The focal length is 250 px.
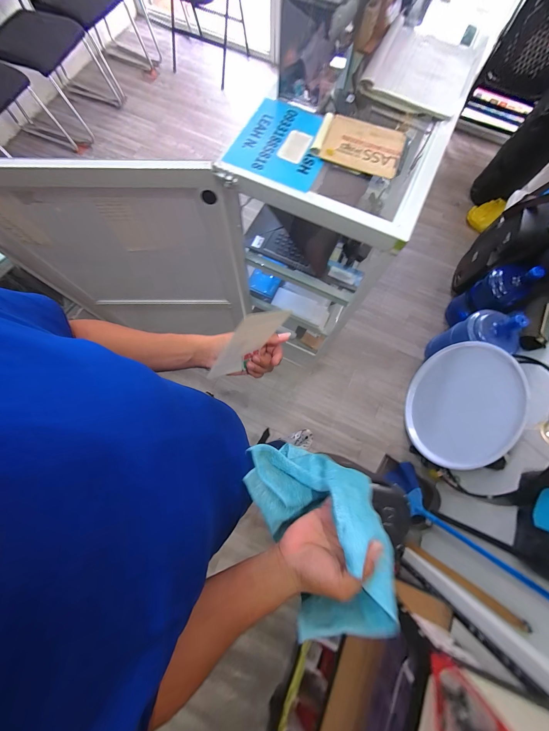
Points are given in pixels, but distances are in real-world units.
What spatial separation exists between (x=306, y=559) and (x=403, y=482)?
1.154m

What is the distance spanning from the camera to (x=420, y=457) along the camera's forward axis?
130.5 cm

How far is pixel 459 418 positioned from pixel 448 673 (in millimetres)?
920

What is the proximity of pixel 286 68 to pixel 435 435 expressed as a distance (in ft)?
4.513

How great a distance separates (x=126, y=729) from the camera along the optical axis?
5.94 inches

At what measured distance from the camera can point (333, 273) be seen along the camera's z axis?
727 mm

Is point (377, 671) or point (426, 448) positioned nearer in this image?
point (377, 671)

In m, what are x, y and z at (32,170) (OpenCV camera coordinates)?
(-0.444, -0.359, 0.451)

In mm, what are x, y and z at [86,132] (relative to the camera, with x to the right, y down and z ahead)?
(-1288, -1597, 1682)

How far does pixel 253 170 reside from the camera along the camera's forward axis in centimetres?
49.1

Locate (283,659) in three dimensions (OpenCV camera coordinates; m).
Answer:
(0.043, 1.328, 1.108)

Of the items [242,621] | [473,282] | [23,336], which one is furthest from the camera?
[473,282]

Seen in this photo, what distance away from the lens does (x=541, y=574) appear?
0.680 m

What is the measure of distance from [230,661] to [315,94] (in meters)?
2.056

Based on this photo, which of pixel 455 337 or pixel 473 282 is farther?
pixel 473 282

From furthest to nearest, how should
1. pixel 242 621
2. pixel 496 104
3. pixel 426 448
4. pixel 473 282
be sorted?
1. pixel 496 104
2. pixel 473 282
3. pixel 426 448
4. pixel 242 621

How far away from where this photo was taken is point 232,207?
558mm

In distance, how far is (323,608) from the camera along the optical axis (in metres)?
0.297

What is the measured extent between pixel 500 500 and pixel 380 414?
598 millimetres

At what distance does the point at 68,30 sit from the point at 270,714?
3.390 m

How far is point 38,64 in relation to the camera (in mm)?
1246

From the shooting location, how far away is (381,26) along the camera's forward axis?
57.1 cm

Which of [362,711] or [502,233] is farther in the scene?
[502,233]
